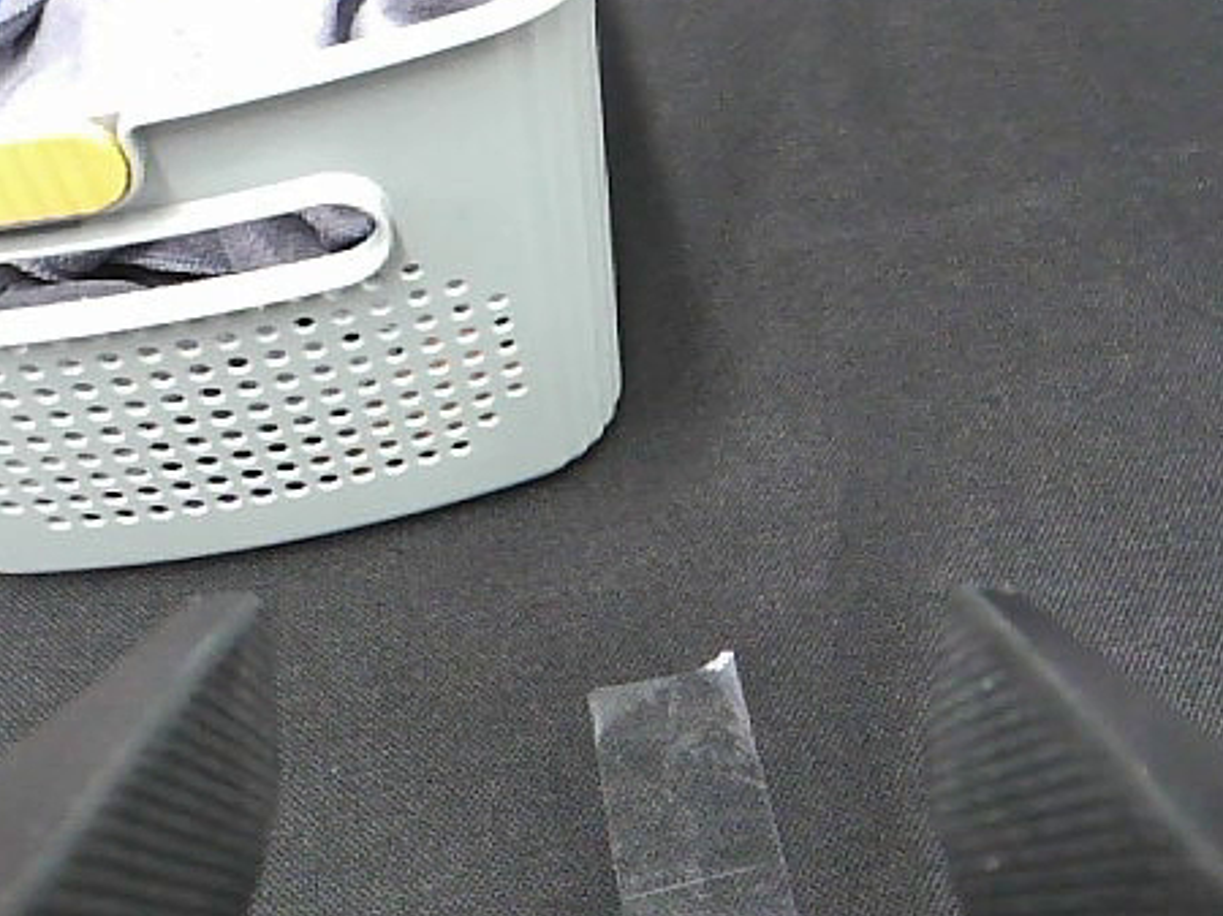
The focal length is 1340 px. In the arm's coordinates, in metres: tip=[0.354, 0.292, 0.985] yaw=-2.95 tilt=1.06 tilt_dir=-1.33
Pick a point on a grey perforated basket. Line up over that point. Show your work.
Grey perforated basket: pixel (254, 395)
Going straight down, the gripper lands: below the image
Error right in the image ≈ -0.106 m
Error up in the image ≈ 0.168 m
Image right, in the arm's axes = (cos(yaw), sin(yaw)) = (cos(-2.95), sin(-2.95)) = (-0.982, -0.190)
Image up, in the arm's axes = (-sin(yaw), cos(yaw)) = (0.190, -0.982)
Move = error right × image right + error up × image up = -0.106 × (-0.982, -0.190) + 0.168 × (0.190, -0.982) = (0.136, -0.145) m
New position = tip + move = (0.354, 0.292) + (0.136, -0.145) = (0.490, 0.147) m
Distance to move = √(0.136² + (-0.145)²) = 0.199 m
Lined up before moving (within 0.02 m)? 0.199 ≥ 0.02, so no
